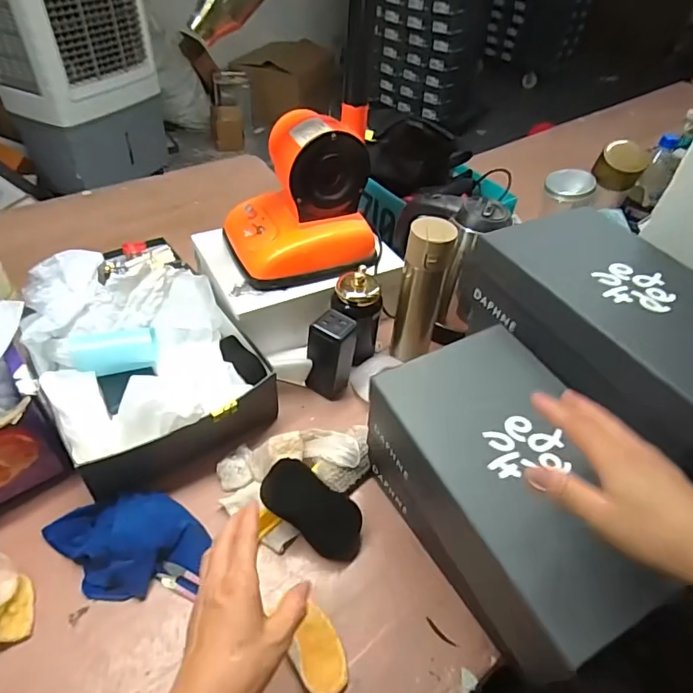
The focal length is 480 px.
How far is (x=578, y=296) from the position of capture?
1.602ft

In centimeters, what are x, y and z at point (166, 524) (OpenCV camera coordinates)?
(-20.7, 20.6, 55.8)

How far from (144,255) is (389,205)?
0.457 metres

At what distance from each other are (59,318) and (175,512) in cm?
33.5

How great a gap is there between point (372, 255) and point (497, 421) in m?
0.395

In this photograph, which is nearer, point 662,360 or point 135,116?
point 662,360

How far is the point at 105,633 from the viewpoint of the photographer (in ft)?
1.640

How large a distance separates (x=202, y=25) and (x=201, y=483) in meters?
0.537

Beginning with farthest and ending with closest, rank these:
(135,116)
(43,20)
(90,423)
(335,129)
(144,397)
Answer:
(135,116), (43,20), (335,129), (90,423), (144,397)

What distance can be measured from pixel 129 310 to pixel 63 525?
0.989ft

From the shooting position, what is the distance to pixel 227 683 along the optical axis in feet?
1.013

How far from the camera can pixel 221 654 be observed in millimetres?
319

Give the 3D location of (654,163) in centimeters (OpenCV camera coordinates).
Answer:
(57.7, -34.2, 90.4)

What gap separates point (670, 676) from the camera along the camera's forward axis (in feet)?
2.357

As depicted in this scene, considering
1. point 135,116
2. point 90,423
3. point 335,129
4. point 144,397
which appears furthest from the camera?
point 135,116

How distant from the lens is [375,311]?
2.371 feet

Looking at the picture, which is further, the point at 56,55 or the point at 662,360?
the point at 56,55

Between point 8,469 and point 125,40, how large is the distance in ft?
7.196

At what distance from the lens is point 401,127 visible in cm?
89.8

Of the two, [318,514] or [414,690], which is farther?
[318,514]

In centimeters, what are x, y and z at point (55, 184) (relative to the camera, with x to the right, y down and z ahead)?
(-131.4, -73.3, 218.1)

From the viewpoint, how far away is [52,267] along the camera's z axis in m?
0.727

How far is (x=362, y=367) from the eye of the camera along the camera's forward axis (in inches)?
30.73
